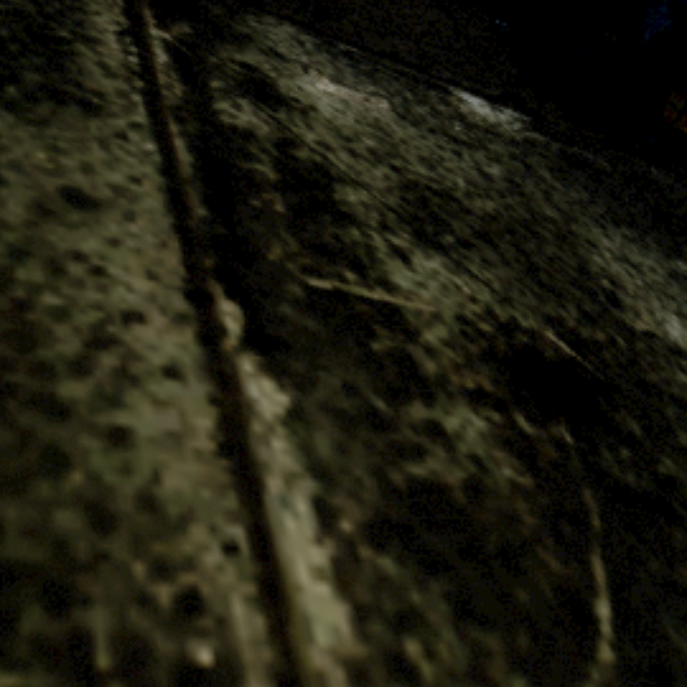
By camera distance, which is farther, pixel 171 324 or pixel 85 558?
pixel 171 324

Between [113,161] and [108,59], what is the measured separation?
1.75 feet

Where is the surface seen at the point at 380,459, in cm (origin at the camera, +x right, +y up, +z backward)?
(7, -22, -171)

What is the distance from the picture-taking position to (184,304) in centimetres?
172

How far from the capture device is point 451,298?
7.66 feet

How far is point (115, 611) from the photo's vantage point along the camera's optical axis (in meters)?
1.19

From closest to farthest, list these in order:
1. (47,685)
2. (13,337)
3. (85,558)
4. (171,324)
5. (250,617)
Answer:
1. (47,685)
2. (85,558)
3. (250,617)
4. (13,337)
5. (171,324)

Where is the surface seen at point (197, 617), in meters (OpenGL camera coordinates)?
(-0.22, -0.40, -1.26)

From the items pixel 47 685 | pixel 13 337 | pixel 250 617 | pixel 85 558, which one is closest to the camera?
pixel 47 685

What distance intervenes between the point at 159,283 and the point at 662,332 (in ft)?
6.42

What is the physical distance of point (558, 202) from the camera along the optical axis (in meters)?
3.38

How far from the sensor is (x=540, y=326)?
8.19 feet

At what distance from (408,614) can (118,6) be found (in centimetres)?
212

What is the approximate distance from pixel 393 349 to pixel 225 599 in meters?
0.86

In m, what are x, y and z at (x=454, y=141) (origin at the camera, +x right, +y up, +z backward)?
(0.45, 0.84, -3.28)

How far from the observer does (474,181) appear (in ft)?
10.1

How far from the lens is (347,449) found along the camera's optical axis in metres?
1.68

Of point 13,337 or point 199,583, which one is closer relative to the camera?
point 199,583

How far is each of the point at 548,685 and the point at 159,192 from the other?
133 centimetres

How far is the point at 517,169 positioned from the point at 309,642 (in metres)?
2.54

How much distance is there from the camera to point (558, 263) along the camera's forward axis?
2917mm

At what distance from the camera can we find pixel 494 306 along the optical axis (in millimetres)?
2437

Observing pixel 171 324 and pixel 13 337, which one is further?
pixel 171 324
